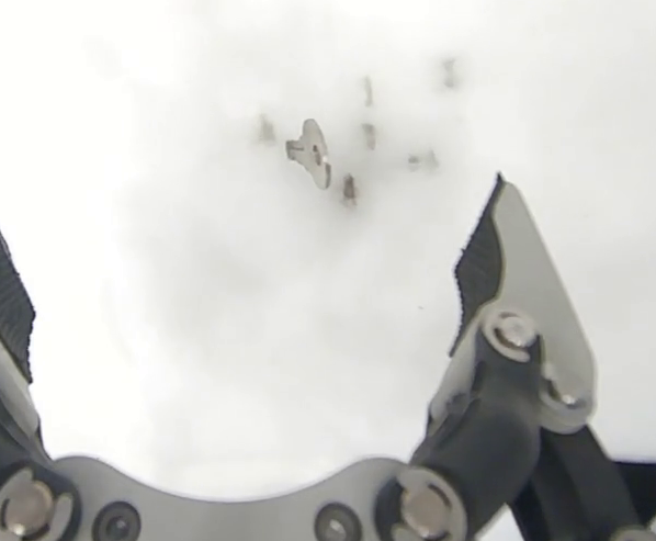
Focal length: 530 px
Along the camera's viewing axis, pixel 572,384 is 0.097 meters out.
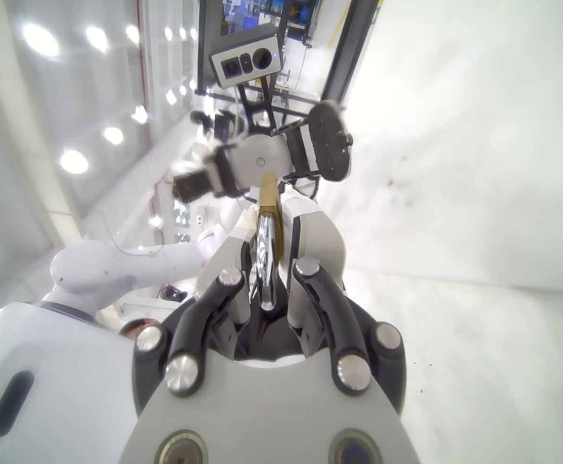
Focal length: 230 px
Along the camera's viewing axis, the gold metal padlock at 268,199 is 0.115 meters out.
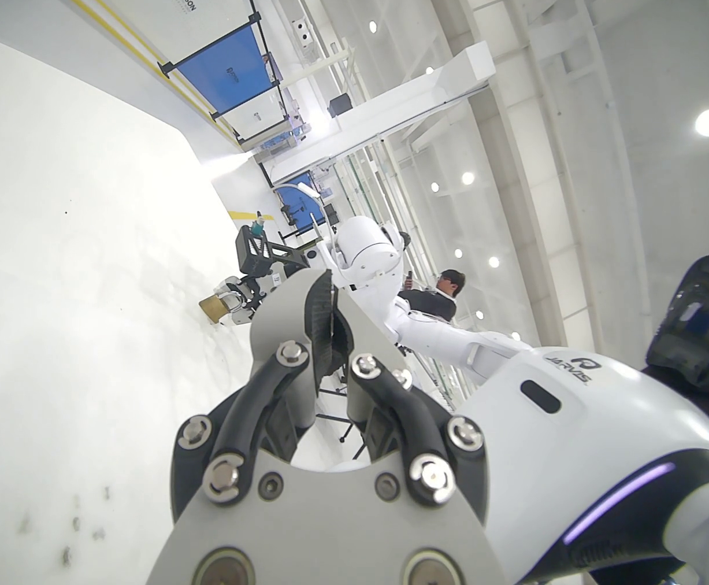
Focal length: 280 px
Along the camera's viewing axis, the lock at 213,308 is 0.419 meters out.
